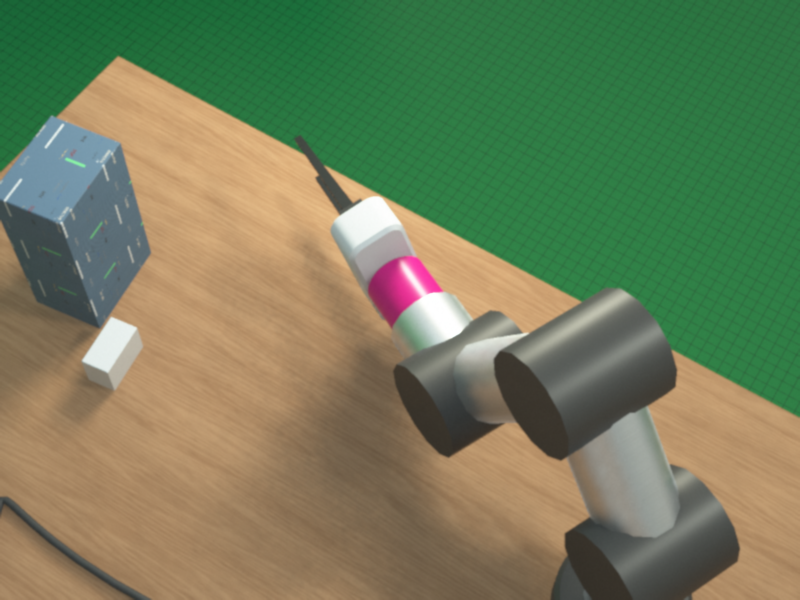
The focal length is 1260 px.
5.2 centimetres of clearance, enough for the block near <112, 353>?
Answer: yes
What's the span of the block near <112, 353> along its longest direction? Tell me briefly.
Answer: Taking its longest dimension, the block near <112, 353> measures about 5.8 centimetres.
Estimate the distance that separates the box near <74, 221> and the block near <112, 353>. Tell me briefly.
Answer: The real-world distance between the box near <74, 221> and the block near <112, 353> is approximately 13.0 centimetres.
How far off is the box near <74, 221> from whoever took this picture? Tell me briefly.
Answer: The box near <74, 221> sits 100.6 centimetres from the camera.
